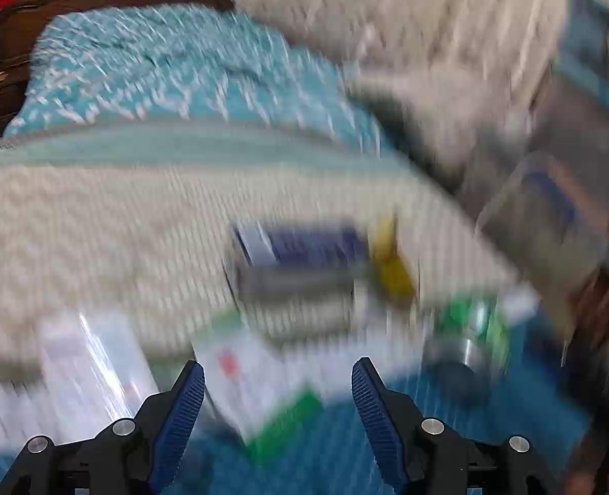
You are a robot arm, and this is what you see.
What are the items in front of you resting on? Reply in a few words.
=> A bed with a blue and cream cover
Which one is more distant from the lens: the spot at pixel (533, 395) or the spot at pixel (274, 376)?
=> The spot at pixel (533, 395).
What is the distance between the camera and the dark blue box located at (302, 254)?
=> Roughly 24.5 cm.
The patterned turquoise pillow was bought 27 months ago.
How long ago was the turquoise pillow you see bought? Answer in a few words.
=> 27 months ago
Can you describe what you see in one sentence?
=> A blurry view past my two gripper fingers shows several packages and a green and silver can lying on a bed with a cream and blue cover, with a patterned turquoise pillow behind them.
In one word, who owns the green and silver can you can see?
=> Unknown
